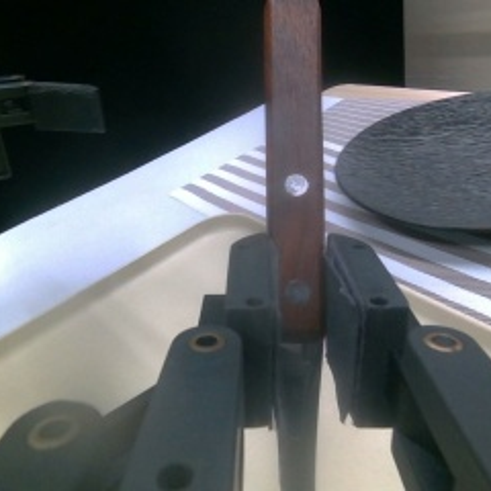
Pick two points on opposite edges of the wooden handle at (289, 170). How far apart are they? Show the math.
Actual size ~ 1.1 cm
Endpoints: (266, 171), (321, 170)
Size in pixels = sqrt((321 - 266)**2 + (171 - 170)**2) = 55 px
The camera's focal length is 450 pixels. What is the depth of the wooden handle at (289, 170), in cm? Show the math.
Distance from the camera = focal length * actual size / size in pixels = 450 * 1.1 / 55 = 9.0 cm
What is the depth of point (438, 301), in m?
0.23
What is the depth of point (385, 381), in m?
0.08
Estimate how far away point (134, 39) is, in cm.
79.6
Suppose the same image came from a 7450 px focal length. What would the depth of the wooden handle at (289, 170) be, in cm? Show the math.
Distance from the camera = focal length * actual size / size in pixels = 7450 * 1.1 / 55 = 149.0 cm
